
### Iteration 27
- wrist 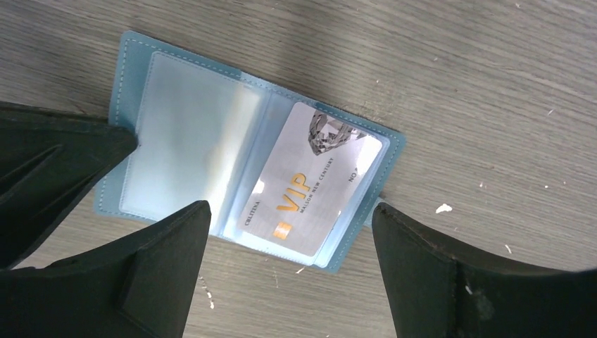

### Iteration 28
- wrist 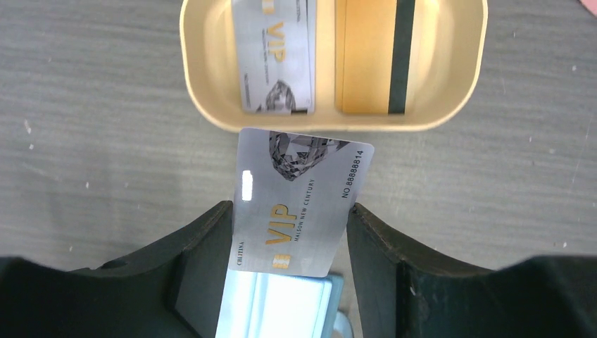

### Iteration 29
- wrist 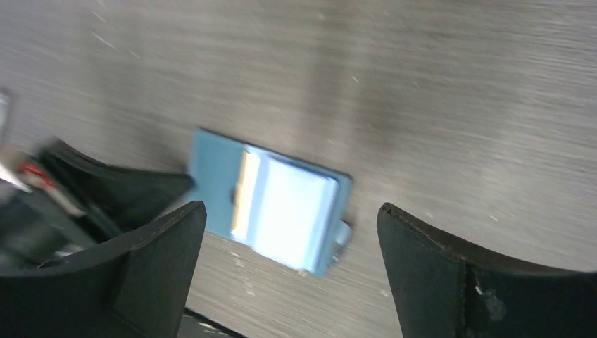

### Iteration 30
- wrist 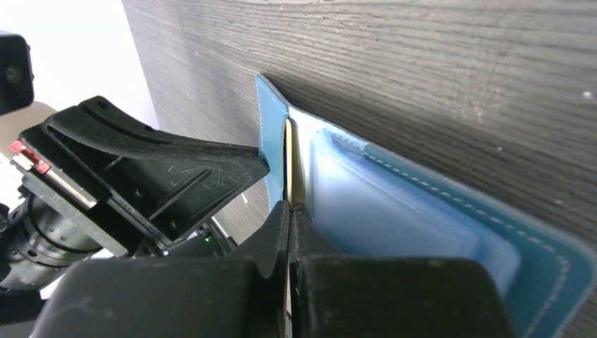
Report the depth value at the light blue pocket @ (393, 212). 10.2 cm
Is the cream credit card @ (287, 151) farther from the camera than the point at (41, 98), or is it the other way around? The point at (41, 98)
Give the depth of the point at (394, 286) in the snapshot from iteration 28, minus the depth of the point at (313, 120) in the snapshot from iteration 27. -8.8 cm
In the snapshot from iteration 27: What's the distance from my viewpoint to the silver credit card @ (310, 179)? 17.8 cm
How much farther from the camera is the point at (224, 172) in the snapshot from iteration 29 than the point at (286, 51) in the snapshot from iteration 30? 15.5 cm
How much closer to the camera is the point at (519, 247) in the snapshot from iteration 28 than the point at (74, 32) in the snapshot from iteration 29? 5.3 cm
